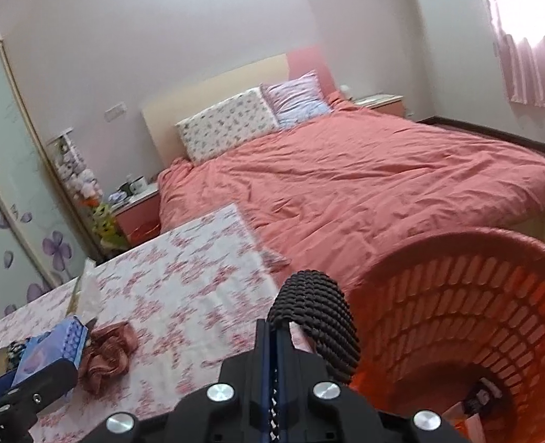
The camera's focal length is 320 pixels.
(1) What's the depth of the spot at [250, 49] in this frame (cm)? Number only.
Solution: 235
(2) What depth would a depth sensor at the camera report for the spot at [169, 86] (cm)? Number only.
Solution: 229
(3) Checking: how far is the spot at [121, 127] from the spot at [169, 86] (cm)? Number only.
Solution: 49
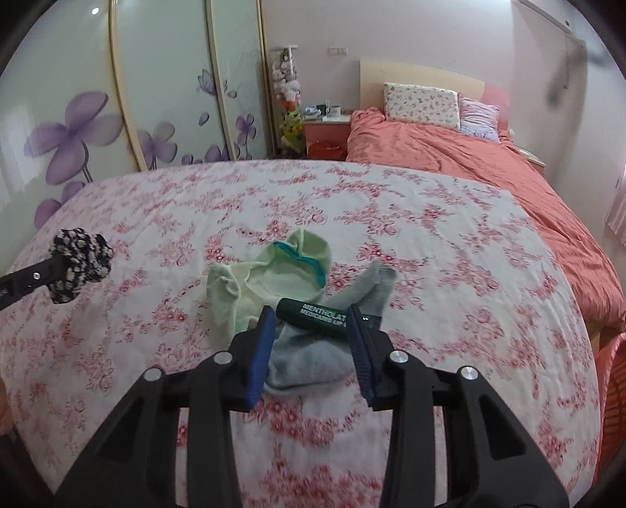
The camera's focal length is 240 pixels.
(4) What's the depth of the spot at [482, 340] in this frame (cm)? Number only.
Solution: 14
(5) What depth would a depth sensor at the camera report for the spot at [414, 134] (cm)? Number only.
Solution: 141
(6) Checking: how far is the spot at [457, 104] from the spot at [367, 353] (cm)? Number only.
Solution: 231
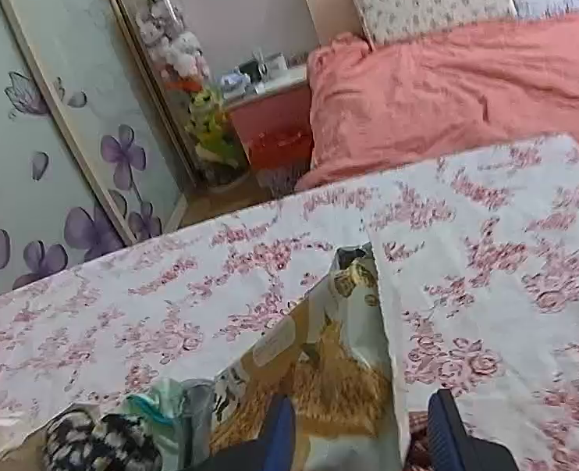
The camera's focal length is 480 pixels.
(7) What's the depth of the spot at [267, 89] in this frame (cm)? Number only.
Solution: 207
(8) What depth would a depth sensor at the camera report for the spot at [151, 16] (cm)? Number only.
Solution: 206
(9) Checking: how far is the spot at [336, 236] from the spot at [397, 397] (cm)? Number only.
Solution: 25
